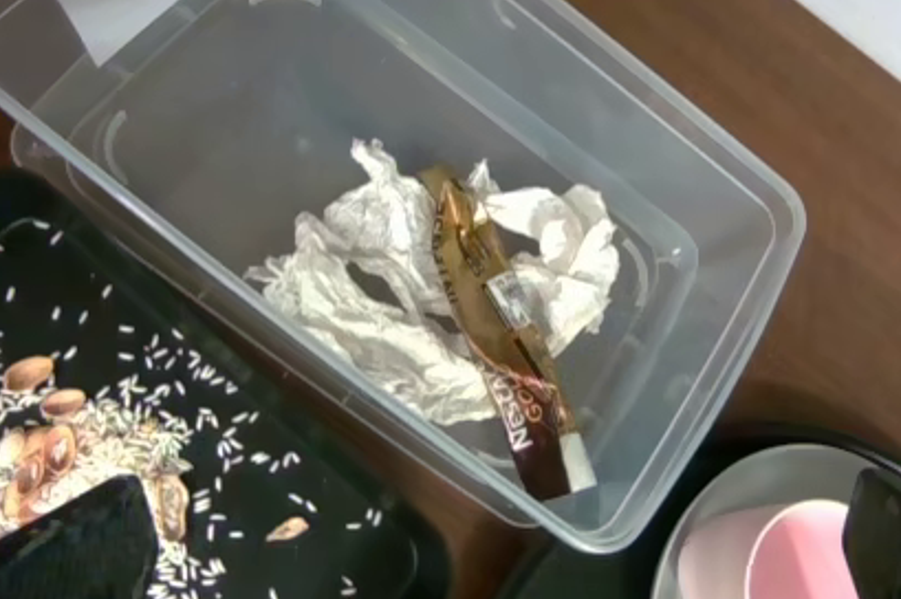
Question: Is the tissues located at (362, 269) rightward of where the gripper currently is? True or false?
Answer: False.

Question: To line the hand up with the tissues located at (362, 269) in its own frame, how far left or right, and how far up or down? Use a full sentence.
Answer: The in-plane displacement from the gripper axis to the tissues located at (362, 269) amounts to 7.1 centimetres to the left and 8.9 centimetres down.

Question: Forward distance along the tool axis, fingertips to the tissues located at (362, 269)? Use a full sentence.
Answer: Depth-wise, along the approach, the tissues located at (362, 269) lies in front of the fingers by 24.6 centimetres.

